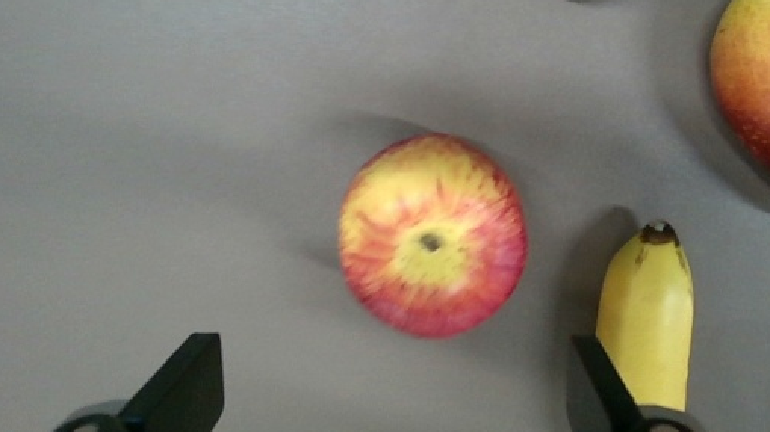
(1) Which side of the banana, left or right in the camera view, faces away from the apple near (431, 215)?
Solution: right
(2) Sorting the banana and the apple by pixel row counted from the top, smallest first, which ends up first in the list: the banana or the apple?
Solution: the apple
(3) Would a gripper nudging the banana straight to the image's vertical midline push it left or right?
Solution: left
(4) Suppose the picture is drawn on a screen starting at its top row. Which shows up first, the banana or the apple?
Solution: the apple
